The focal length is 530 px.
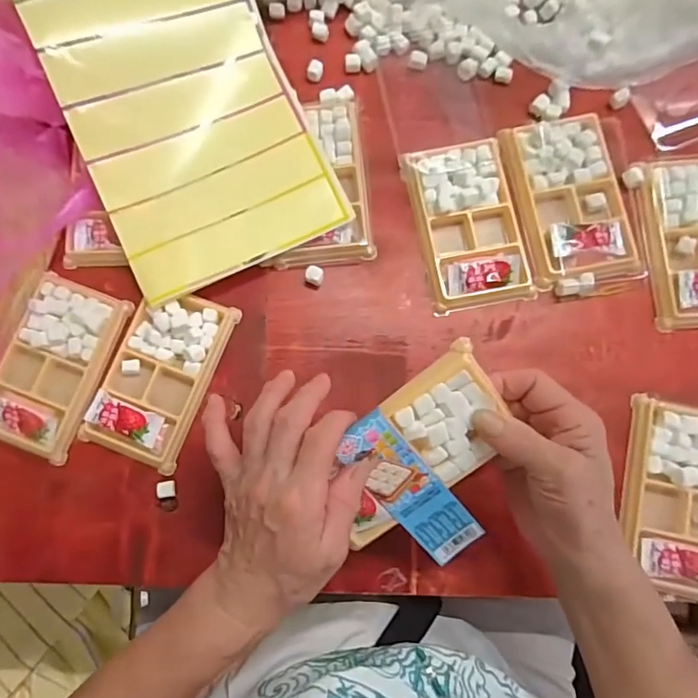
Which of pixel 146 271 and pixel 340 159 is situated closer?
pixel 146 271

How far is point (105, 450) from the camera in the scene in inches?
15.35

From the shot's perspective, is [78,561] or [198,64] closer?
[78,561]

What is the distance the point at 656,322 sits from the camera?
0.436 meters

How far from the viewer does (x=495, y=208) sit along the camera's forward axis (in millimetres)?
448

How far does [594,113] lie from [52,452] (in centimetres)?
52.3

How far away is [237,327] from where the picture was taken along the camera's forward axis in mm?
421

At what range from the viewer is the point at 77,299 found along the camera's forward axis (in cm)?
40.3

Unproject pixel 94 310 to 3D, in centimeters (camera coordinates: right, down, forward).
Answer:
(-20.3, -3.0, 39.9)

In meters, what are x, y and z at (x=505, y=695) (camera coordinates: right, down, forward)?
(0.096, 0.219, 0.327)

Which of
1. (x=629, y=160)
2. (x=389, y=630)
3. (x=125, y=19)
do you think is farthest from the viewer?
(x=629, y=160)

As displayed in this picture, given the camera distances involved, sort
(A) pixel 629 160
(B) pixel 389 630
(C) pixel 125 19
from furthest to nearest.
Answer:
1. (A) pixel 629 160
2. (C) pixel 125 19
3. (B) pixel 389 630

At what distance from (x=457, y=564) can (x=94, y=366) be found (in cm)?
31.5

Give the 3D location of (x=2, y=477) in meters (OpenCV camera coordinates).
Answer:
(-0.275, 0.102, 0.380)

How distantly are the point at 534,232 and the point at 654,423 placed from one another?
169 millimetres

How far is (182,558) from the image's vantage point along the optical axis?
0.379 metres

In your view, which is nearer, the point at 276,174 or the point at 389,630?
the point at 389,630

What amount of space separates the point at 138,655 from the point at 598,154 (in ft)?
1.625

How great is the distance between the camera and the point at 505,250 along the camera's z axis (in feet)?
1.436

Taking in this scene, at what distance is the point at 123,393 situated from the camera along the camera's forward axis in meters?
0.397

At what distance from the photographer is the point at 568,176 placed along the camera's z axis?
1.488ft

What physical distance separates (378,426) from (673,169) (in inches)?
13.05

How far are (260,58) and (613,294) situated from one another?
0.343 m
